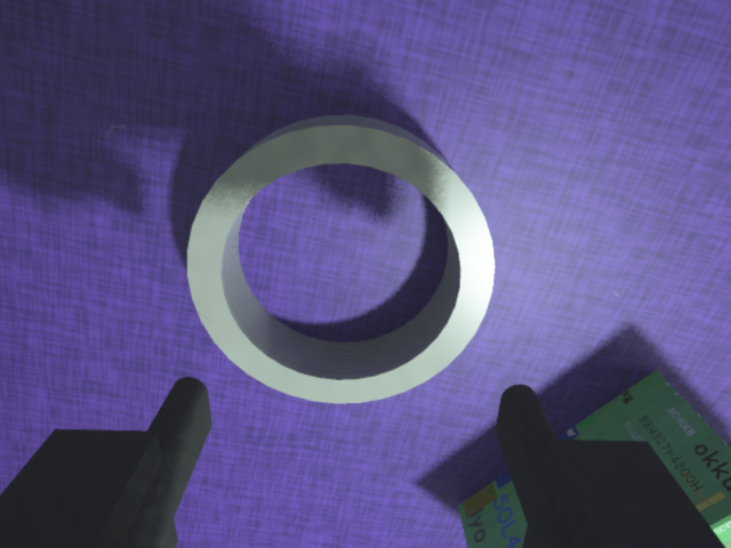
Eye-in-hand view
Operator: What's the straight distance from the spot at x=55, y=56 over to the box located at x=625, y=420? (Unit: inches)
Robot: 9.4 inches.
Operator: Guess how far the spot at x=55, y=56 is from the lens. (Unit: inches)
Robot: 5.7 inches.
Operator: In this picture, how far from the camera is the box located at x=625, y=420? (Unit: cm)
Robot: 19.3 centimetres.
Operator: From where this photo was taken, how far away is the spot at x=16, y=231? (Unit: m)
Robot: 0.169 metres.
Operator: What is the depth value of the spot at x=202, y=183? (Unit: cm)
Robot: 16.2 centimetres.
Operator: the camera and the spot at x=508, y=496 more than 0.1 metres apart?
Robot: Yes.
